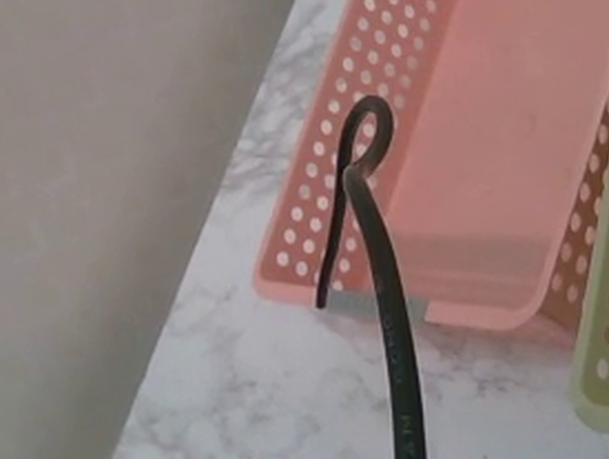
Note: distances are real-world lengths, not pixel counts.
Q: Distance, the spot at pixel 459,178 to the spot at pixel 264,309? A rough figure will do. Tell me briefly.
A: 7 in
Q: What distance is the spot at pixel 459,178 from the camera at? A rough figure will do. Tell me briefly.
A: About 22 in from the camera.
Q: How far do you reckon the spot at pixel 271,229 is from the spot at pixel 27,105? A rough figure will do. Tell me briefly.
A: Best guess: 11 in.
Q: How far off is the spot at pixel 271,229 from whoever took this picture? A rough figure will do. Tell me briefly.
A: Depth: 21 in.
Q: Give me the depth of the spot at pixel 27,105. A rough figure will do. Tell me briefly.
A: Somewhere near 29 in.
